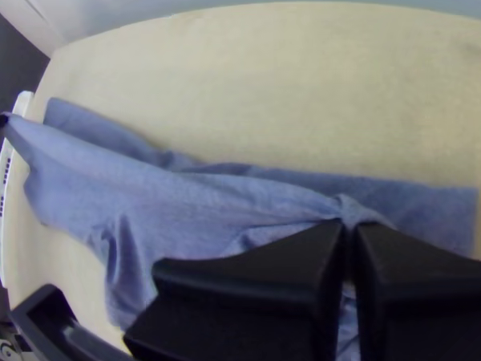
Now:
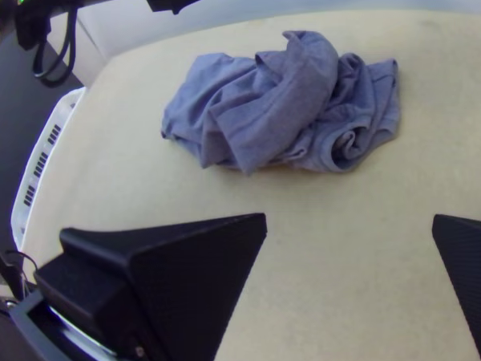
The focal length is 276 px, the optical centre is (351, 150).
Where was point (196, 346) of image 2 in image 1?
on the gripper
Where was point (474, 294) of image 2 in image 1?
on the gripper
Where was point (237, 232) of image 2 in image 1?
on the gripper
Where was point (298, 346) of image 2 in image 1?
out of view
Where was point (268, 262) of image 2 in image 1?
out of view
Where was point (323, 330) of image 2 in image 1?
out of view
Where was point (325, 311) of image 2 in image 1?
out of view
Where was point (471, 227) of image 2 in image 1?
on the gripper
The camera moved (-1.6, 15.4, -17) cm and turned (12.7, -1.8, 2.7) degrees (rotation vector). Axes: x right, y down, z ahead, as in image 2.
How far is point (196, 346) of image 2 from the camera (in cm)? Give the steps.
Match in image 1: it moves with the camera, so can't triangulate
Estimated depth ~ 5.3 cm
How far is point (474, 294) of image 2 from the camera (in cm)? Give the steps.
Match in image 1: it moves with the camera, so can't triangulate
Estimated depth ~ 7.4 cm
